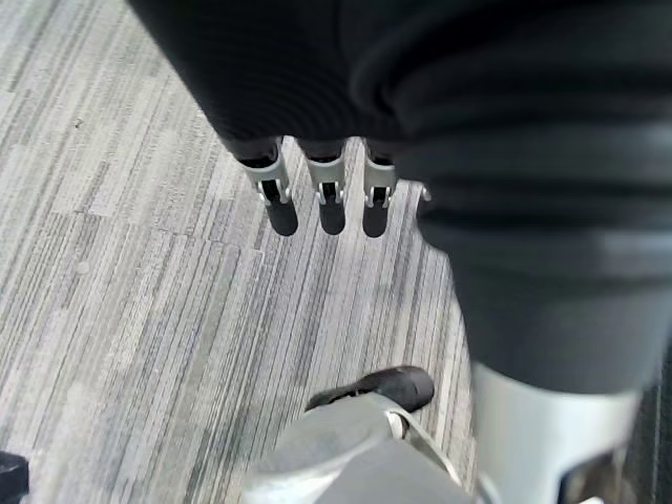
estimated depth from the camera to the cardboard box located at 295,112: not in frame
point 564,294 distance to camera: 57 mm
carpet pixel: 126,264
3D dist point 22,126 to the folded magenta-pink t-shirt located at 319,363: can't see any folded magenta-pink t-shirt
